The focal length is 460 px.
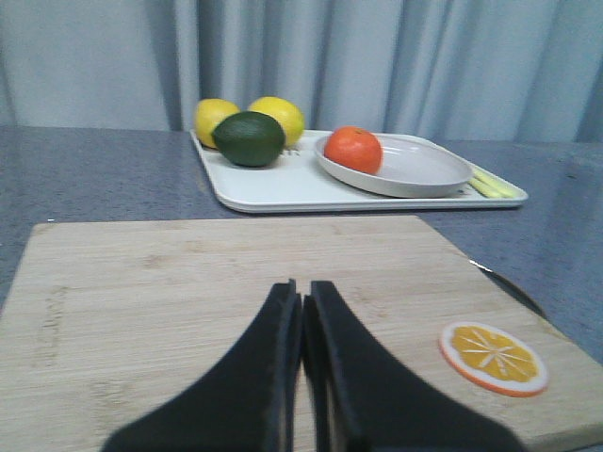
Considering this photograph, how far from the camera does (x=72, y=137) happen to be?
0.591 m

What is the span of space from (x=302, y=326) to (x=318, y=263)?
0.756 feet

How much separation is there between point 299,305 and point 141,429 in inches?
2.45

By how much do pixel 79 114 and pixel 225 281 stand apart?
43.4 cm

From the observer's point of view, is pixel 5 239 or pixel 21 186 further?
pixel 21 186

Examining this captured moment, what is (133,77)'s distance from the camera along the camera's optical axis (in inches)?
24.56

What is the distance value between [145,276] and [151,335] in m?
0.059

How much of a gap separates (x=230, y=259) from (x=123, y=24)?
41.0cm

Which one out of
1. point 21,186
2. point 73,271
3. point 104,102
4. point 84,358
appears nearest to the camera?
point 84,358

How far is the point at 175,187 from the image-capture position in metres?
0.486

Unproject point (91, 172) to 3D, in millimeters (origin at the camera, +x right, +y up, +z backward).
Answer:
(-222, 34, -492)

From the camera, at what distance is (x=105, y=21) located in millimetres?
584

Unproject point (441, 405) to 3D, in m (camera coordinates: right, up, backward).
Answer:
(0.020, -0.029, -0.066)

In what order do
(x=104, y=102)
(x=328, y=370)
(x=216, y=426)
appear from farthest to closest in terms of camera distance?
(x=104, y=102), (x=328, y=370), (x=216, y=426)

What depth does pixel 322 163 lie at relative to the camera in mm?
549

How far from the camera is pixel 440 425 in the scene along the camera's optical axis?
0.203 ft

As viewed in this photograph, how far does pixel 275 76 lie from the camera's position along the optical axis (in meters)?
0.731

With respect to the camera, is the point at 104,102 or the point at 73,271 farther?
the point at 104,102

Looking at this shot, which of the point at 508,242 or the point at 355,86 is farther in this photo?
the point at 355,86

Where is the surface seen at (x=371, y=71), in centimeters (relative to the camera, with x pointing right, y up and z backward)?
(11.2, 21.7, -74.9)

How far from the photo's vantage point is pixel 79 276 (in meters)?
0.294

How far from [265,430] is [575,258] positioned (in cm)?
47.1

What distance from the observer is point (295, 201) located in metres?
0.484
